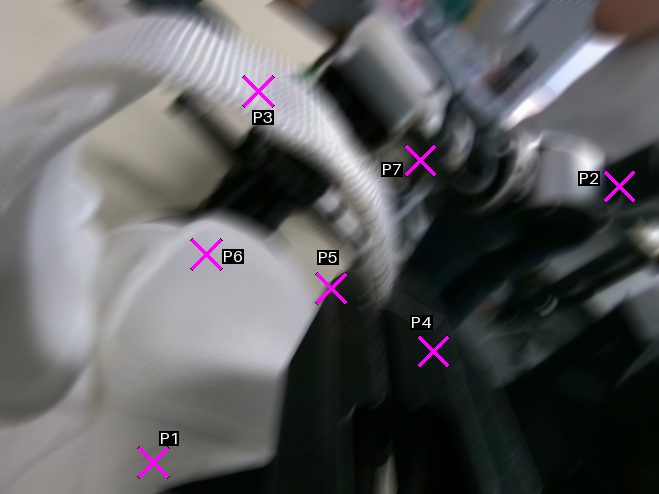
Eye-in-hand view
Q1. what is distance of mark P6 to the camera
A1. Maybe 13.8 cm.

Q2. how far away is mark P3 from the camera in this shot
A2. The depth is 6.5 cm.

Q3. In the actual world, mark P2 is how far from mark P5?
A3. About 32.1 cm apart.

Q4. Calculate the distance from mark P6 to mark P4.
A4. Looks like 9.5 cm.

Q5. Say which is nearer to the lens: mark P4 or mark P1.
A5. The closer one is mark P4.

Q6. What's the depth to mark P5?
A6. I'd say 7.6 cm.

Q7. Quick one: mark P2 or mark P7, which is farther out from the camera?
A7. Mark P2.

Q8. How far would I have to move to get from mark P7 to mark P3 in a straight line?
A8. roughly 12.7 cm

